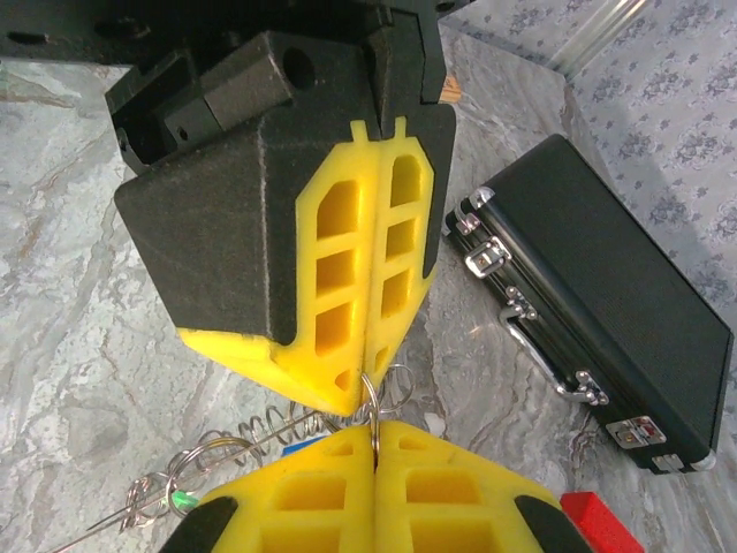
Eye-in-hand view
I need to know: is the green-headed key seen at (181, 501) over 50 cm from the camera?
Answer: no
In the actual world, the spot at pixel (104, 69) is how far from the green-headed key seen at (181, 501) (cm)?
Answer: about 31.0 cm
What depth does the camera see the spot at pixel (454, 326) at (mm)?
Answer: about 387 mm
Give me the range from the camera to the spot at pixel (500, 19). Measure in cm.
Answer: about 68.3 cm
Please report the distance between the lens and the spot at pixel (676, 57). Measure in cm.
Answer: about 62.4 cm
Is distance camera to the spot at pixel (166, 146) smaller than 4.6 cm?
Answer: no
